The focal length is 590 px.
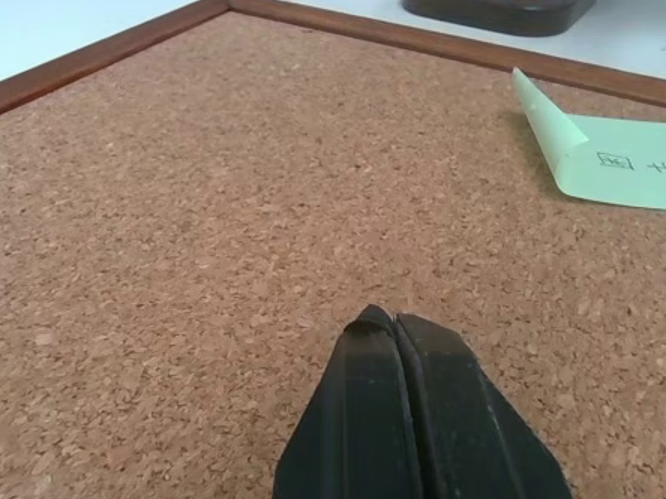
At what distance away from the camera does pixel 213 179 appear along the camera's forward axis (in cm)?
16.7

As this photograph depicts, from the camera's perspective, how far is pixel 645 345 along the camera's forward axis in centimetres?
11.7

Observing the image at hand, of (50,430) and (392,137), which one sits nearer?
(50,430)

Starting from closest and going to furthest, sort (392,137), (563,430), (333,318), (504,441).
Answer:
(504,441) < (563,430) < (333,318) < (392,137)

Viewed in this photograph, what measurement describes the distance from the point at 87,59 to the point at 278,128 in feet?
0.317

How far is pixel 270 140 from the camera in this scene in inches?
7.22

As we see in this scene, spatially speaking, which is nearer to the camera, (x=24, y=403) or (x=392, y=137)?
(x=24, y=403)

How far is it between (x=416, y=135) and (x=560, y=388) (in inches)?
3.90

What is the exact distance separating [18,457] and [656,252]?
143 millimetres

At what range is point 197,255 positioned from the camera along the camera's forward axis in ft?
0.463

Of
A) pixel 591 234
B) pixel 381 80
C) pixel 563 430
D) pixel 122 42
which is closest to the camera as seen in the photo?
pixel 563 430

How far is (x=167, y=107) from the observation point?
0.664 feet

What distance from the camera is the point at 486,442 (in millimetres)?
63

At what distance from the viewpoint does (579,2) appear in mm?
291

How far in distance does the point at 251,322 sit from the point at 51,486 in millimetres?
47

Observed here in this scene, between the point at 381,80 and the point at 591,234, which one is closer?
the point at 591,234

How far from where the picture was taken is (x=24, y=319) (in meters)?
0.125

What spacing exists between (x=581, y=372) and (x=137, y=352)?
3.44 inches

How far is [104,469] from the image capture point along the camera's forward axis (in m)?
0.098

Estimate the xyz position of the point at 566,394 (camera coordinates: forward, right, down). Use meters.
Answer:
(0.108, 0.044, 0.027)

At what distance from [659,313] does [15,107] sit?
0.208 metres

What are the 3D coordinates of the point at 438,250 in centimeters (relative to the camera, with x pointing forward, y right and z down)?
(14.1, 2.5, 0.1)

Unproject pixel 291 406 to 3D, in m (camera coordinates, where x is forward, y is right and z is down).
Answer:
(0.107, -0.007, 0.029)
